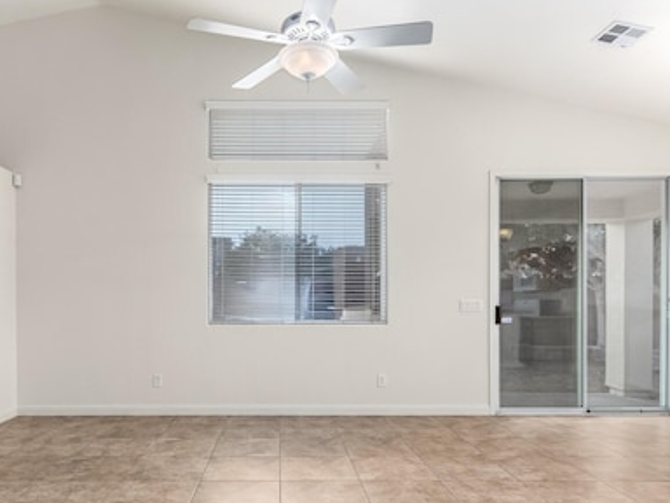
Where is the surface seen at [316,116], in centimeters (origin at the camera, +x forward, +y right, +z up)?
(562, -23, 141)

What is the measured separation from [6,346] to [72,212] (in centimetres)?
154

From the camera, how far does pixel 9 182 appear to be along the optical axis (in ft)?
16.6

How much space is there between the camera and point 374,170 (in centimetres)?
562

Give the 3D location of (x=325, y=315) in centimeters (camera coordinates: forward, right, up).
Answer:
(548, -13, -70)

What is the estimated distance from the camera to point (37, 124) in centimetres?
524

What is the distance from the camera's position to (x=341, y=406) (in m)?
5.33

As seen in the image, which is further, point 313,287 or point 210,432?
point 313,287

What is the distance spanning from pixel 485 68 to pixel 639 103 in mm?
1533

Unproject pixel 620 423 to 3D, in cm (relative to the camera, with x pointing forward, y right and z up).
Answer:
(532, 278, -172)

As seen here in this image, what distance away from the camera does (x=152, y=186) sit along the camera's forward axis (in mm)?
5328

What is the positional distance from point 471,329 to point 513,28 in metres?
2.81

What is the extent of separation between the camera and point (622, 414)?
568cm

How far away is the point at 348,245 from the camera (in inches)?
220

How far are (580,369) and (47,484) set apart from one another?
17.1 feet

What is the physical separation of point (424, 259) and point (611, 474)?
258 cm

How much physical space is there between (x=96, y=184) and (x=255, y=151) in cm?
172

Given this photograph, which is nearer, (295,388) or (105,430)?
(105,430)

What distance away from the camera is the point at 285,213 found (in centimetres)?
554

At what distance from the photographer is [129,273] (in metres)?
5.21

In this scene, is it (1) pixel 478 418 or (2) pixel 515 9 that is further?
(1) pixel 478 418
